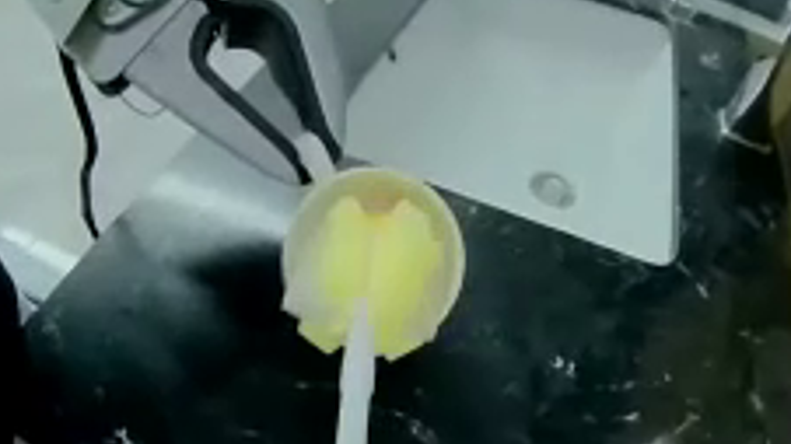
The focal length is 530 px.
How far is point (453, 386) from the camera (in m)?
0.295
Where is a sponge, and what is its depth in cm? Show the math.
Position in the image: (372, 267)
Opposite edges: (302, 269), (437, 285)
Apparent size = sqrt((437 - 302)**2 + (285 - 269)**2) = 136 px
Actual size ~ 4.8 cm
Depth = focal length * actual size / apparent size = 530 * 4.8 / 136 = 18.7 cm
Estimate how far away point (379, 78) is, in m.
0.492
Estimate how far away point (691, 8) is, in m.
0.385
